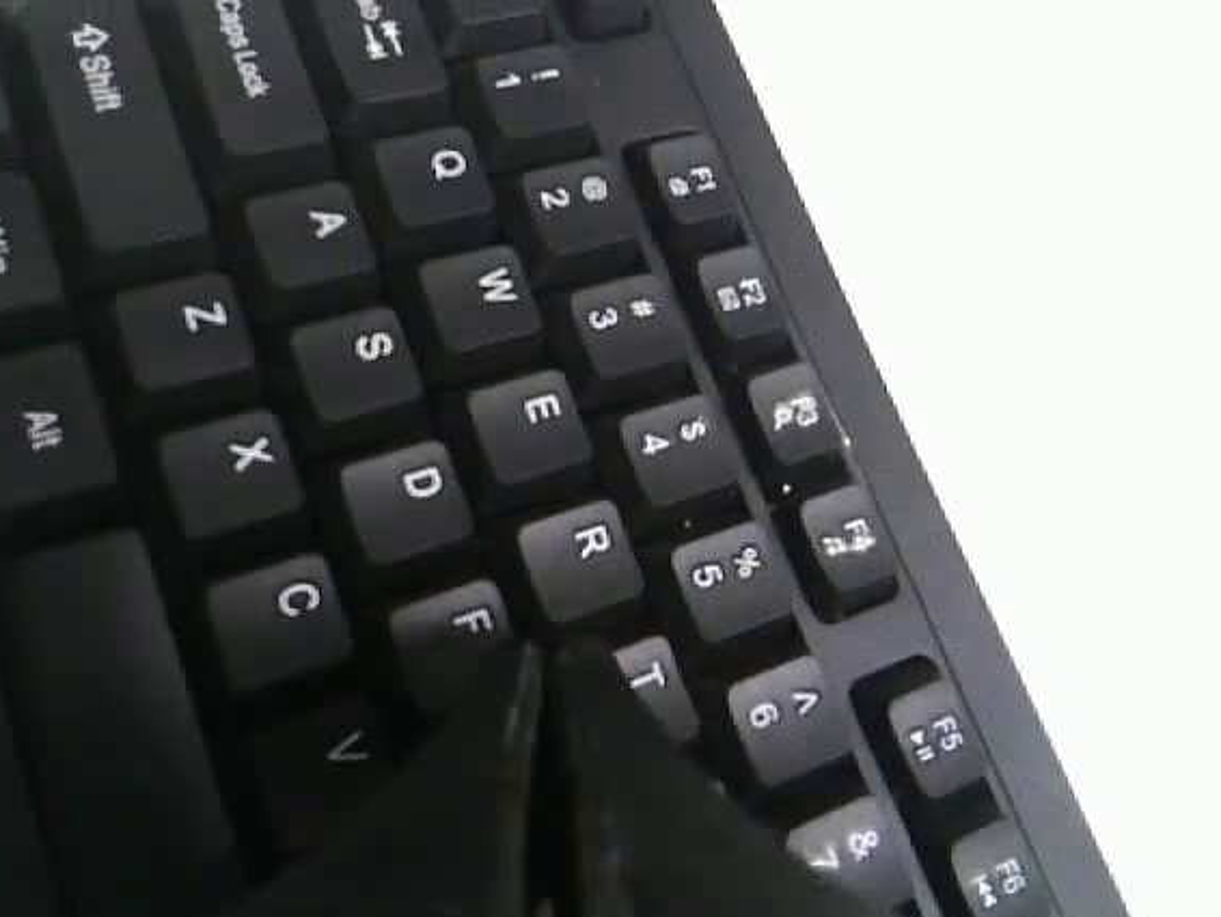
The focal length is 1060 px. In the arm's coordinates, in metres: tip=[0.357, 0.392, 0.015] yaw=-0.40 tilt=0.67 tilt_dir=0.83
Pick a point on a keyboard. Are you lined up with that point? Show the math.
Keyboard: at (318, 350)
Where the gripper would land if lowered straight down: (518, 771)
Gap right in the image ≈ -0.028 m
Gap up in the image ≈ 0.051 m
Image right, in the arm's axes = (cos(yaw), sin(yaw)) = (cos(-0.40), sin(-0.40)) = (0.921, -0.389)
Image up, in the arm's axes = (-sin(yaw), cos(yaw)) = (0.389, 0.921)
Move = gap right × image right + gap up × image up = -0.028 × (0.921, -0.389) + 0.051 × (0.389, 0.921) = (-0.006, 0.058) m
Target = tip + move = (0.357, 0.392) + (-0.006, 0.058) = (0.351, 0.450) m
Distance to move = √((-0.006)² + 0.058²) = 0.058 m
Lined up (within 0.02 m)? 0.058 ≥ 0.02, so no
